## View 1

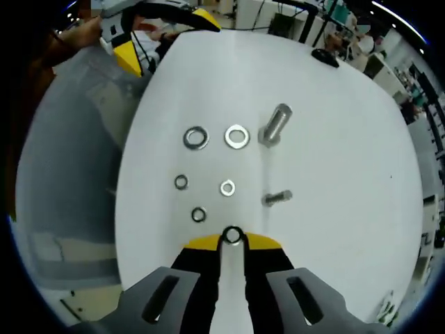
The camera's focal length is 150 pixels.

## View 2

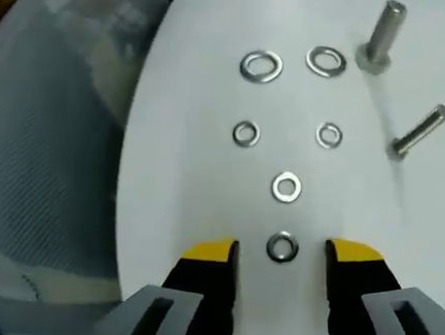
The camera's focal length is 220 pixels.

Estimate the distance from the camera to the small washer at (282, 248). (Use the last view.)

Maybe 12.0 cm.

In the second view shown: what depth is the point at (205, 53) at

That's 18.0 cm.

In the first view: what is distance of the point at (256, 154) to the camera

About 19.1 cm.

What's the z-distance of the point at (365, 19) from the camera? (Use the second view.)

The camera is 15.6 cm from the point at (365, 19).

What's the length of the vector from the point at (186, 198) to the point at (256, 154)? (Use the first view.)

About 10.6 cm, straight-line.

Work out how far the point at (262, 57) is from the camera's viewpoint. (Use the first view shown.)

The camera is 26.3 cm from the point at (262, 57).

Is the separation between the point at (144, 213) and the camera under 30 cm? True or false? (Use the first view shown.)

True.

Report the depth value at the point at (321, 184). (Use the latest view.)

Estimated at 12.5 cm.

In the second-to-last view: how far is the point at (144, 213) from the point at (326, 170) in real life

My estimate is 26.6 cm.

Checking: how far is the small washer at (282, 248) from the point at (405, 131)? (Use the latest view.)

approx 12.3 cm

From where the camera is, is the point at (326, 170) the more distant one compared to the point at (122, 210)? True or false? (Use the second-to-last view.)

True.

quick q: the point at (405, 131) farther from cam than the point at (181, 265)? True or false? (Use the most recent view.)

True.

